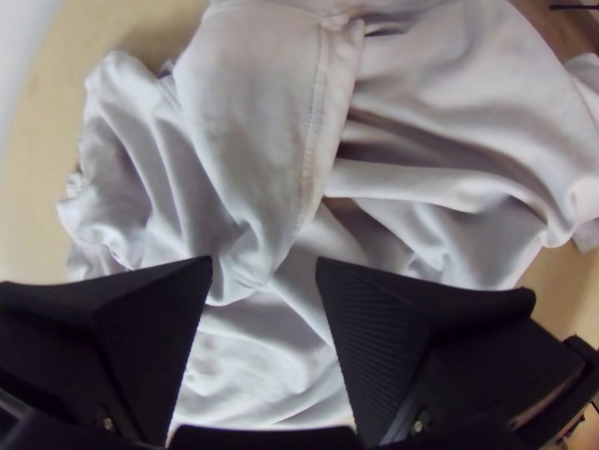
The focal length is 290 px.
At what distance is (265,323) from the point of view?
177mm

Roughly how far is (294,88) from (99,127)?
15.6 cm

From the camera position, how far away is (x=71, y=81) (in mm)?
201

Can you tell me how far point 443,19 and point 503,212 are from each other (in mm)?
107

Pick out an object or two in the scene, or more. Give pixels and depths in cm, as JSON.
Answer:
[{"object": "cloth", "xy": [258, 75], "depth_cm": 10.8}]

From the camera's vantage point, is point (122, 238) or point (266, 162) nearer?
point (266, 162)

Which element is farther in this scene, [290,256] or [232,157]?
[290,256]

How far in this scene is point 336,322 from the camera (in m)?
0.10

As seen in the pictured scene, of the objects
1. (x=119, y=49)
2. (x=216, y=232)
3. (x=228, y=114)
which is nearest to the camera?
(x=228, y=114)

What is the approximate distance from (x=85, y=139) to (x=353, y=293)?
0.22m

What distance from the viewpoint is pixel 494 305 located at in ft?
0.16

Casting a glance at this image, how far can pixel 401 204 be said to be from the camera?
5.44 inches

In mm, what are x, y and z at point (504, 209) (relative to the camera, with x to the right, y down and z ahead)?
(108, -4, 121)

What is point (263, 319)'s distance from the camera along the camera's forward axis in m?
0.18

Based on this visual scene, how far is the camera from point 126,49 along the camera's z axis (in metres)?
0.18

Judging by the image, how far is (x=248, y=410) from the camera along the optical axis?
21.4 centimetres

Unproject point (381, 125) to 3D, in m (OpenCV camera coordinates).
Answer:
(0.045, -0.052, 0.143)

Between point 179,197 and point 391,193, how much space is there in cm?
10.3
